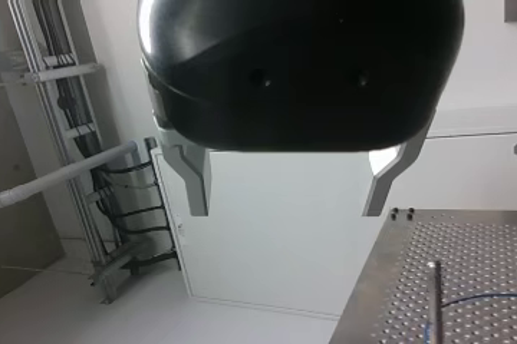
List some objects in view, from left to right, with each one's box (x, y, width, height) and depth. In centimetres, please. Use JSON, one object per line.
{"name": "metal post", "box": [9, 0, 107, 302], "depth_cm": 171.3}
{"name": "metal bracket", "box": [24, 63, 78, 20], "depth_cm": 189.5}
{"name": "metal bracket", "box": [89, 239, 62, 46], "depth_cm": 206.2}
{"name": "metal post", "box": [428, 261, 16, 83], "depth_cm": 39.3}

